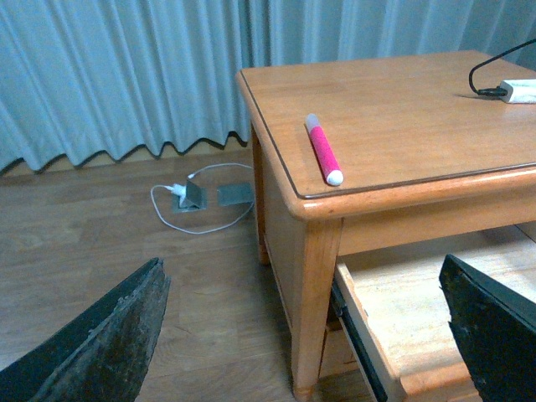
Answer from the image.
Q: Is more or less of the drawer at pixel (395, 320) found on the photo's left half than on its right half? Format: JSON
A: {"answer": "less"}
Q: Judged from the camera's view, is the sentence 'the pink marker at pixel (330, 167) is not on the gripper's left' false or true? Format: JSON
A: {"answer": "true"}
